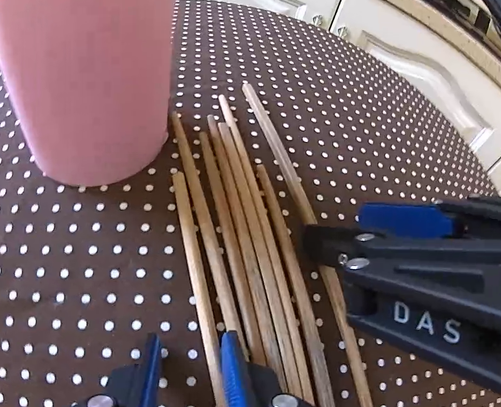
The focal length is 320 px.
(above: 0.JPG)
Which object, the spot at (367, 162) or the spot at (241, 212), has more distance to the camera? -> the spot at (367, 162)
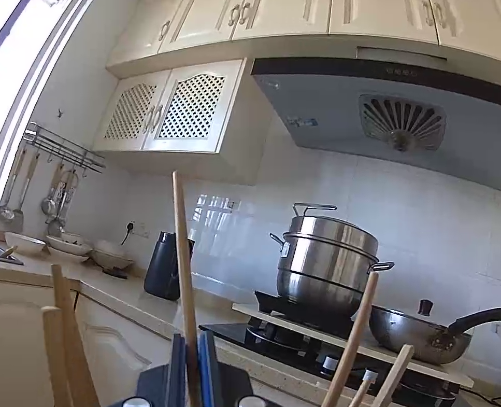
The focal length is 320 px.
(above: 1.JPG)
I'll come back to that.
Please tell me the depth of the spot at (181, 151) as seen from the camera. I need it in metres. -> 1.20m
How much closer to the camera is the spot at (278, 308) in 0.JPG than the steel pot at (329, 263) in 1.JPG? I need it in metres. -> 0.66m
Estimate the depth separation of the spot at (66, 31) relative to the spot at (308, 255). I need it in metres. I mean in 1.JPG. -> 0.41m
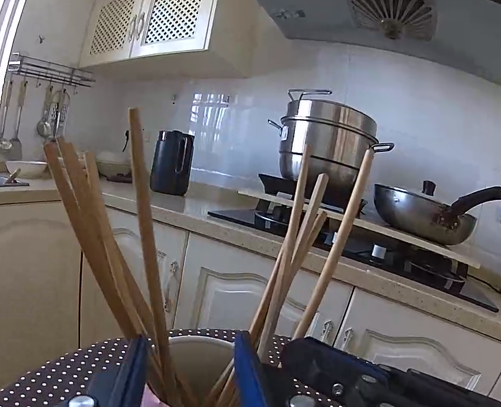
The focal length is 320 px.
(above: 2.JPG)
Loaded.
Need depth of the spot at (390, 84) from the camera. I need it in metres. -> 1.08m
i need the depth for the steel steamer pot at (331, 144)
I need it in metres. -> 0.82m
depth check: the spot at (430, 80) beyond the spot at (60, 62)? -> no
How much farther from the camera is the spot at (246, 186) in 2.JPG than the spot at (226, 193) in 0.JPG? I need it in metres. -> 1.17m
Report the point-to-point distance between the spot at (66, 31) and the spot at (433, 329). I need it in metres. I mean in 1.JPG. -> 1.83m
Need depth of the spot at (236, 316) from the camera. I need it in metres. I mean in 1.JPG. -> 1.05m
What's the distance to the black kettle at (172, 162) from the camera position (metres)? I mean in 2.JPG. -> 1.09m
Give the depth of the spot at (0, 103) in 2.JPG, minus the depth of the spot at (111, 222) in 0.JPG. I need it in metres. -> 0.84m
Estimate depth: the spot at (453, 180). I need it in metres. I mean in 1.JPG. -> 1.06m
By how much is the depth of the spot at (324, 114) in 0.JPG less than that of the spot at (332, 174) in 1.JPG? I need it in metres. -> 1.01m
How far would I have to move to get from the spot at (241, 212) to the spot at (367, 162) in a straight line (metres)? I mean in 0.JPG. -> 0.12m
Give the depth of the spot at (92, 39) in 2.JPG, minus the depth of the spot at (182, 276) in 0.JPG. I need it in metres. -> 1.14m
